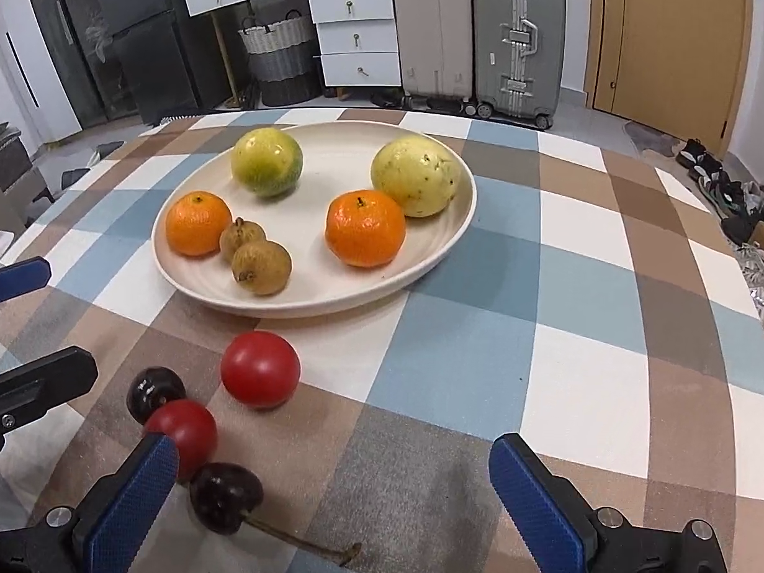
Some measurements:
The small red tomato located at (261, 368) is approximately 0.03 m in width.
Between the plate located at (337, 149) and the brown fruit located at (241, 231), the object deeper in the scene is the plate.
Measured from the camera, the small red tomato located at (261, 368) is 0.14 m away.
